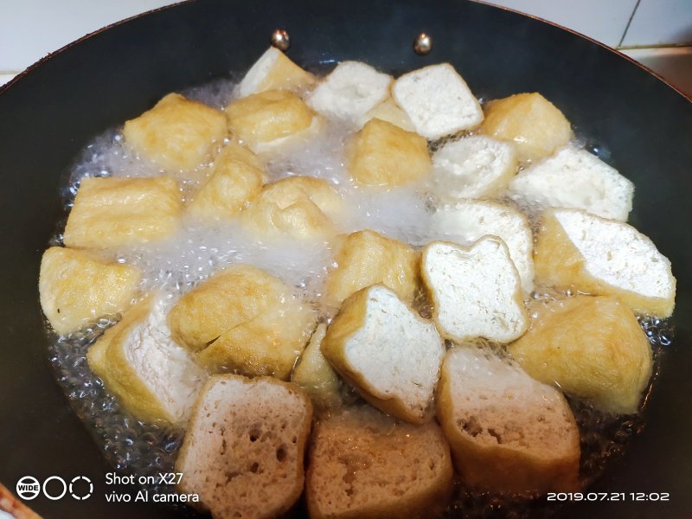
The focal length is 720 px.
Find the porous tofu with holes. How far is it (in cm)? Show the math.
Pixel: (244, 322)
Edges: (169, 313), (311, 332)
Span in the image = sqrt((311 - 169)^2 + (332 - 313)^2) = 143 px
Actual span: about 5.0 cm
Distance = focal length * actual span / span in the image = 720 * 5.0 / 143 = 25.2 cm
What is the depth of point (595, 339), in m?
0.248
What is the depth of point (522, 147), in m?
0.317
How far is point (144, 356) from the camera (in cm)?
24.9
